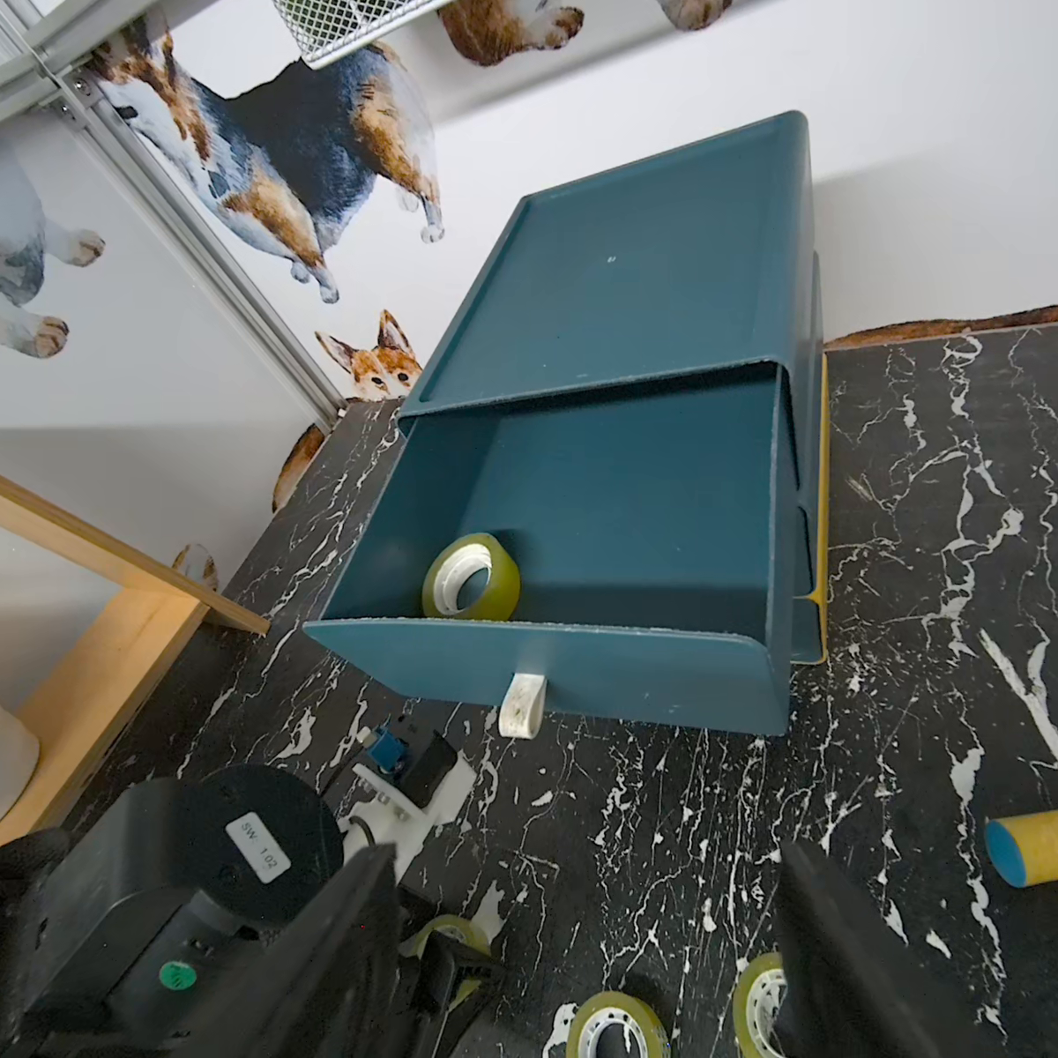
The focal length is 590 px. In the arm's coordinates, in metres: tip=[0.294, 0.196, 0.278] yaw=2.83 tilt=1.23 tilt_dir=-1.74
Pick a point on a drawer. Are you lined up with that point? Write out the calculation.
Drawer: pixel (592, 680)
Going straight down, the gripper lands at: (797, 1038)
Offset right in the image ~ -0.032 m
Offset up in the image ~ 0.082 m
Image right, in the arm's axes = (cos(yaw), sin(yaw)) = (cos(2.83), sin(2.83)) = (-0.952, 0.307)
Image up, in the arm's axes = (-sin(yaw), cos(yaw)) = (-0.307, -0.952)
Move = offset right * image right + offset up * image up = -0.032 * (-0.952, 0.307) + 0.082 * (-0.307, -0.952) = (0.005, -0.088) m
Goal = tip + move = (0.294, 0.196) + (0.005, -0.088) = (0.299, 0.108) m
Length of the move = sqrt(0.005**2 + (-0.088)**2) = 0.088 m
Lined up (within 0.02 m)? 0.088 >= 0.02, so no
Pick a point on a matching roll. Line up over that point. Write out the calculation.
Matching roll: pixel (469, 579)
Going straight down, the gripper lands at: (797, 1038)
Offset right in the image ~ -0.111 m
Offset up in the image ~ 0.166 m
Image right, in the arm's axes = (cos(yaw), sin(yaw)) = (cos(2.83), sin(2.83)) = (-0.952, 0.307)
Image up, in the arm's axes = (-sin(yaw), cos(yaw)) = (-0.307, -0.952)
Move = offset right * image right + offset up * image up = -0.111 * (-0.952, 0.307) + 0.166 * (-0.307, -0.952) = (0.055, -0.192) m
Goal = tip + move = (0.294, 0.196) + (0.055, -0.192) = (0.349, 0.004) m
Length of the move = sqrt(0.055**2 + (-0.192)**2) = 0.200 m
Lined up already (within 0.02 m)? 0.200 >= 0.02, so no
